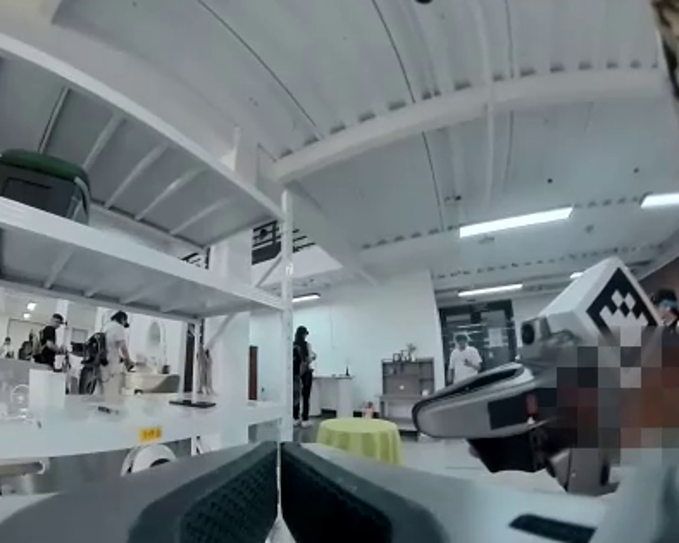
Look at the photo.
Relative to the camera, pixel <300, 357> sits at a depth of 396.7 centimeters.
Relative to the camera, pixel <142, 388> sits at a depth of 206.9 centimeters.
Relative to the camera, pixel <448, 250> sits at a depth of 420.7 centimeters.
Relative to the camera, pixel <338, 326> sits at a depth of 493.7 centimeters.
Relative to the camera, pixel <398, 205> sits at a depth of 308.4 centimeters.
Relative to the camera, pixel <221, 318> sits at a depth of 133.0 centimeters.
